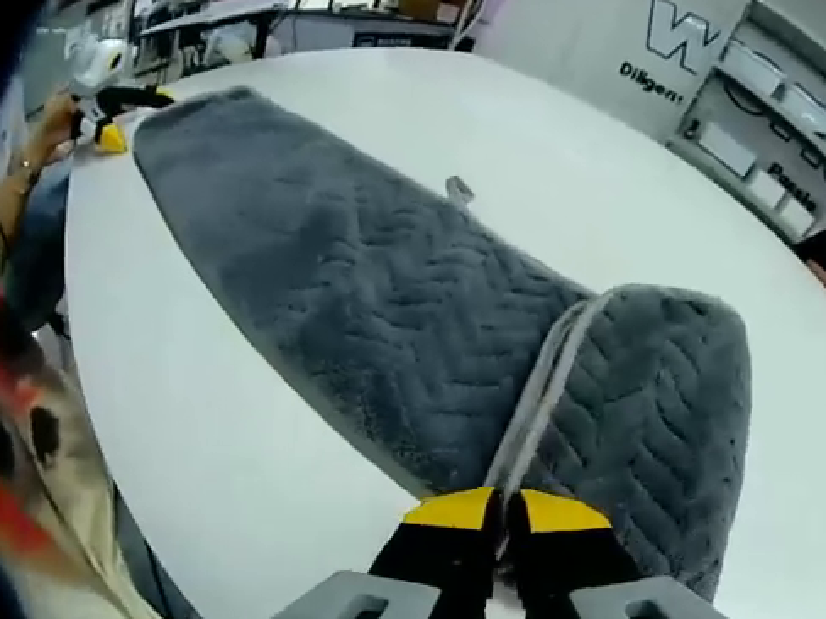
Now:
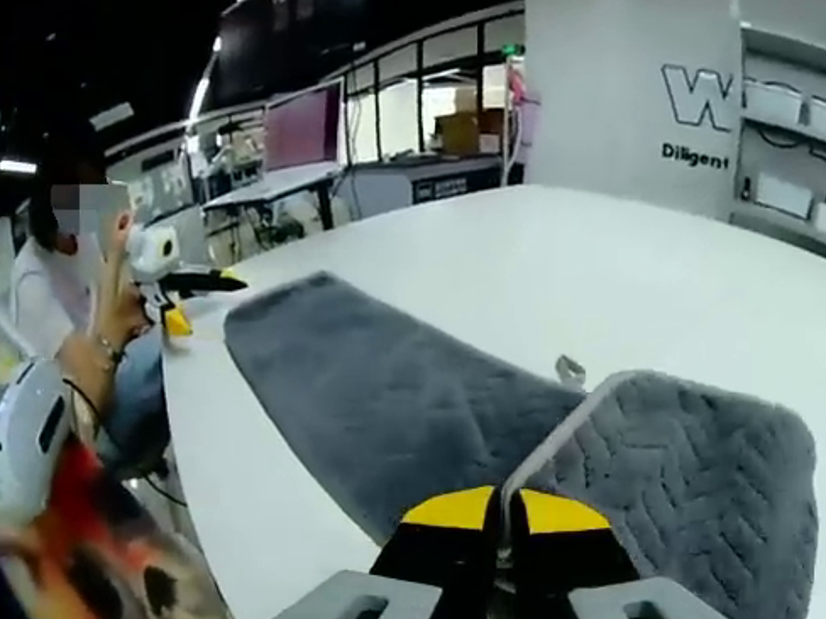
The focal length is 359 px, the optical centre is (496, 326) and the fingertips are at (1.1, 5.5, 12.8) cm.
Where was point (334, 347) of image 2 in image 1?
[239, 150]
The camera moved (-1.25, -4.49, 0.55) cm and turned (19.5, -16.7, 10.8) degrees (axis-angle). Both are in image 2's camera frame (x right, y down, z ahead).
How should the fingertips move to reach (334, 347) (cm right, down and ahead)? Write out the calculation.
Match in image 1: (239, 150)
Lens distortion: too large to triangulate
Estimated depth: about 32.2 cm
Right of the camera: about -15.7 cm
Down from the camera: about 2.1 cm
From the fingertips = (right, down, depth) - fingertips = (-15.7, 2.1, 32.2) - (1.1, 5.5, 12.8) = (-16.8, -3.4, 19.4) cm
Is that point where the fingertips would close? no
